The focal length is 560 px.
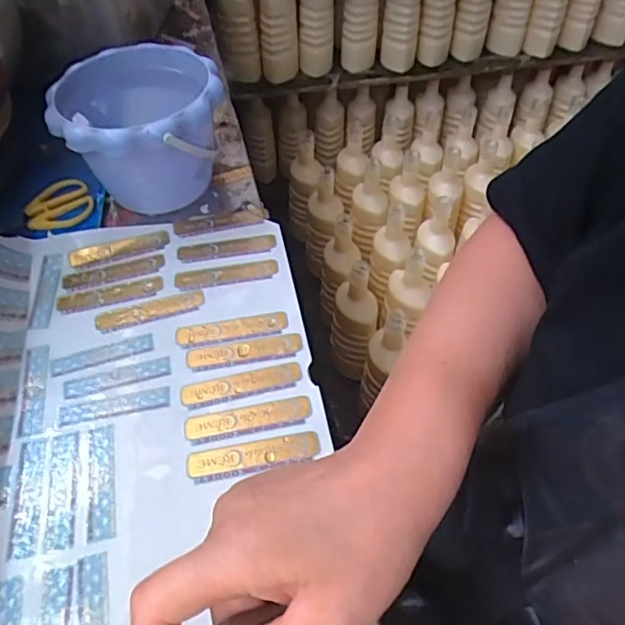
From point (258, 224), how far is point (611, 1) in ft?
3.911

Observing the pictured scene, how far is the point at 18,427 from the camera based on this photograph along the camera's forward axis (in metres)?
0.417

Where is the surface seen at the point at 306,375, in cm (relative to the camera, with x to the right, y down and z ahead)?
(-0.5, 5.0, 43.5)

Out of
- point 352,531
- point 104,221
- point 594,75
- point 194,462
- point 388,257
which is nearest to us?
point 352,531

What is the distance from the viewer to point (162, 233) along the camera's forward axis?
534mm

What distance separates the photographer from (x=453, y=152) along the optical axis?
1.109 meters

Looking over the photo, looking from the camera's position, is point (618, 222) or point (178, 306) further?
point (178, 306)

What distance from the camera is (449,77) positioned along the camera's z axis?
4.352 feet

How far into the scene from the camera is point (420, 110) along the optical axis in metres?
1.432

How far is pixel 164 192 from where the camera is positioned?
1.800 feet

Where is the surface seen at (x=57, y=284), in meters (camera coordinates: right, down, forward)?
(-0.231, -0.025, 0.504)

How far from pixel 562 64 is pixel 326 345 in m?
0.909

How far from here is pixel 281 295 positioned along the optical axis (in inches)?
19.14

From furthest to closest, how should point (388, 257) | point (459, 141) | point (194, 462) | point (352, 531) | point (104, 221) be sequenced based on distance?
point (459, 141) → point (388, 257) → point (104, 221) → point (194, 462) → point (352, 531)

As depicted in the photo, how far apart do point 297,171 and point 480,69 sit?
563 millimetres

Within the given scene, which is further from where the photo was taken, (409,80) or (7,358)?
(409,80)

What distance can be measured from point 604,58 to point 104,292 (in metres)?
1.331

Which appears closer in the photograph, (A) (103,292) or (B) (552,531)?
(B) (552,531)

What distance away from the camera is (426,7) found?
3.965ft

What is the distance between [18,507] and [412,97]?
4.189 ft

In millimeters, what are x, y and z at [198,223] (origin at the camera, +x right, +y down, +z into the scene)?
(-112, -88, 546)

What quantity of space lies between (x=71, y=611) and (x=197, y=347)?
0.199m

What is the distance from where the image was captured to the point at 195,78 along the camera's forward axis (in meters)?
0.533
